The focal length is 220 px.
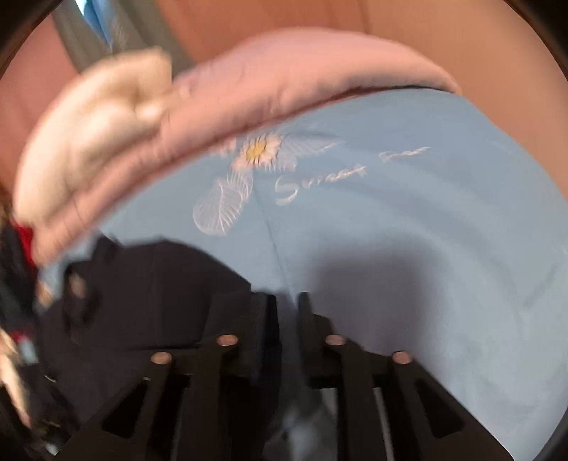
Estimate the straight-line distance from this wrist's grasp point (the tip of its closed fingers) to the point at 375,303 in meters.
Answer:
0.057

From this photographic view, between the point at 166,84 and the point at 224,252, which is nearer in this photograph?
the point at 224,252

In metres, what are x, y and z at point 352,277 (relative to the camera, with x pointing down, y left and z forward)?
(0.024, -0.047, 0.145)

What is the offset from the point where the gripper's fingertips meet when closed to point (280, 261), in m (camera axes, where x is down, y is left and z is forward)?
(-0.022, 0.004, 0.041)

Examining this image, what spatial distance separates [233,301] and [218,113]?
10.66 inches

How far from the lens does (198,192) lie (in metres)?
0.242

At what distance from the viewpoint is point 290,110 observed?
0.286 metres

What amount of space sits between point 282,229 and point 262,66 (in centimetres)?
32.6

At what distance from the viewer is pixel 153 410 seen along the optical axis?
42 millimetres

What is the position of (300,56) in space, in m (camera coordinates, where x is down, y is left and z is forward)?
(-0.328, -0.028, 0.286)

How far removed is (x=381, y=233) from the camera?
15.4 cm

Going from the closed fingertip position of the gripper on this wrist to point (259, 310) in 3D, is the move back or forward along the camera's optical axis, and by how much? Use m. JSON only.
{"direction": "back", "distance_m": 0.031}

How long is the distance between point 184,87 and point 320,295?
406 mm

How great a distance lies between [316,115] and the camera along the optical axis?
0.858 ft

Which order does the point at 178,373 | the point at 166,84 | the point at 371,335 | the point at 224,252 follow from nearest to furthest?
the point at 178,373
the point at 371,335
the point at 224,252
the point at 166,84

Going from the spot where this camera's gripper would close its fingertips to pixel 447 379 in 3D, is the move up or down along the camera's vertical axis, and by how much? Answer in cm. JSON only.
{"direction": "down", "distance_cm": 4.9}

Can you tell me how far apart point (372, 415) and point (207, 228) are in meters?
0.203

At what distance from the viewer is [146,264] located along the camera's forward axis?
176 mm

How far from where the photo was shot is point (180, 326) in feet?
0.443

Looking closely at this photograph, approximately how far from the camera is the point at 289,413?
0.105m

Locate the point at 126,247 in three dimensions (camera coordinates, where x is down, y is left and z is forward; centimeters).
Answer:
(0.6, 18.1, 20.5)

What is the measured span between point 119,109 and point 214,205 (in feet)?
0.753

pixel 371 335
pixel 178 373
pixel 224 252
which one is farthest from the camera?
pixel 224 252

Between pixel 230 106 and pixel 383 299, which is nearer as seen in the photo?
pixel 383 299

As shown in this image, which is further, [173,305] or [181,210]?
[181,210]

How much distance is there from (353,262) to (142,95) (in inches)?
15.07

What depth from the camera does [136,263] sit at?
7.19 inches
